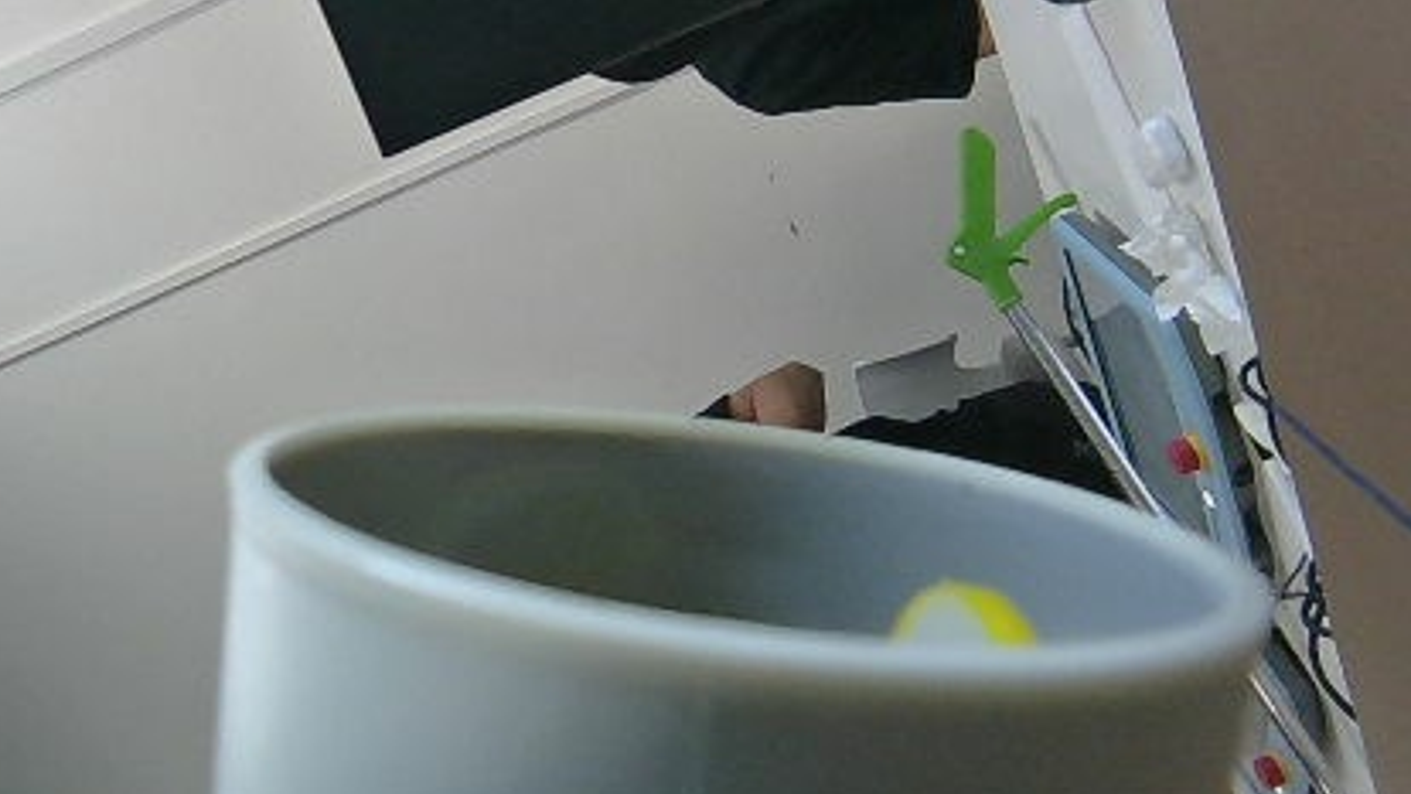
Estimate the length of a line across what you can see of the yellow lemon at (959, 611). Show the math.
Real size ≈ 1.1 cm
Opposite edges: (906, 608), (1025, 616)
Size in pixels = √((1025 - 906)² + (616 - 608)²) = 119 px
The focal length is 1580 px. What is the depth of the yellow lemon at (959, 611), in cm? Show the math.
Distance from the camera = focal length · real size / size in pixels = 1580 · 1.1 / 119 = 14.6 cm
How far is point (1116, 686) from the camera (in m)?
0.108
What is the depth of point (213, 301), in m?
2.799
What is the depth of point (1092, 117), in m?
1.231
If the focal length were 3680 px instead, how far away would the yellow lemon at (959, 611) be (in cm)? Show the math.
Distance from the camera = focal length · real size / size in pixels = 3680 · 1.1 / 119 = 34.0 cm
